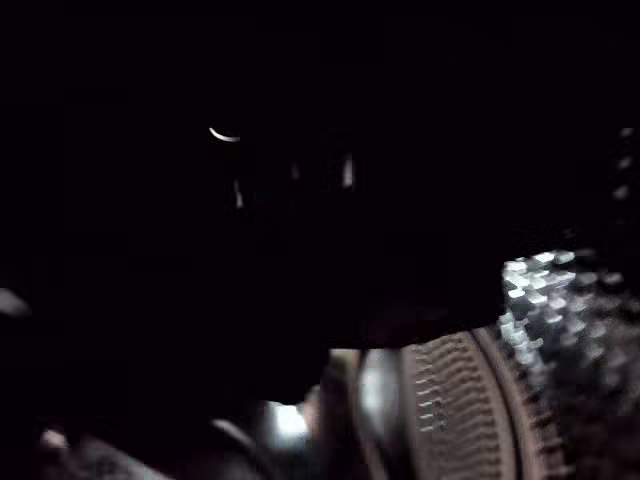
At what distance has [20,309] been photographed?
0.511 ft

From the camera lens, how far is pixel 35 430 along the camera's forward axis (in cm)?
17.7

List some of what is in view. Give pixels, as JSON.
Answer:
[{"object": "perforated drum wall", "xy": [544, 291]}]
